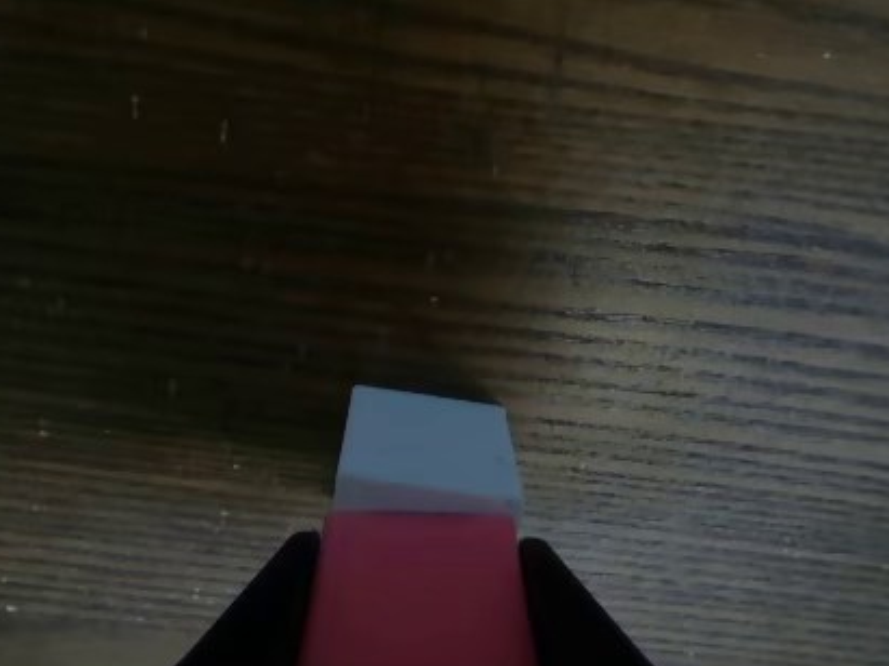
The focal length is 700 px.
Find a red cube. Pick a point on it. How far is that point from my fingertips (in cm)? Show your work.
Where the fingertips would meet: pixel (410, 579), depth ~ 9.6 cm
Red cube: pixel (416, 634), depth ~ 7.0 cm
Forward = object depth - fingertip depth = 7.0 - 9.6 = -2.6 cm
Right of the fingertips ~ 0.1 cm
Down from the fingertips ~ -0.4 cm
Distance = sqrt(forward**2 + right**2 + down**2) = sqrt((-2.6)**2 + 0.1**2 + (-0.4)**2) = 2.6 cm
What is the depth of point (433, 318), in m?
0.11
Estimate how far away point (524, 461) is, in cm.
12.2
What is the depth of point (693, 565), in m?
0.13
